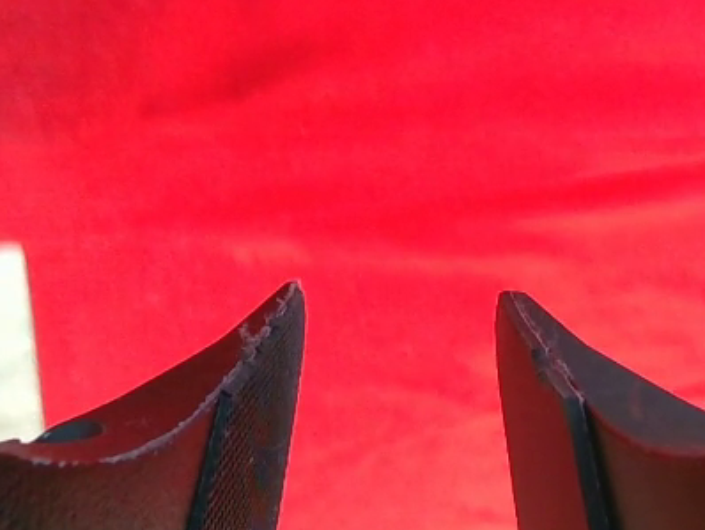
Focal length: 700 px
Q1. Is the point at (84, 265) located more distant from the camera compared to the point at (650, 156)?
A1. no

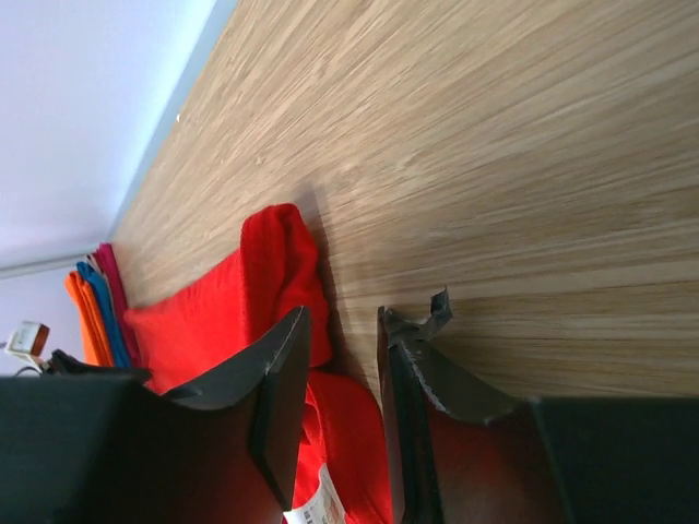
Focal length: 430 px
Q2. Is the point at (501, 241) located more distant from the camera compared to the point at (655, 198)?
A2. yes

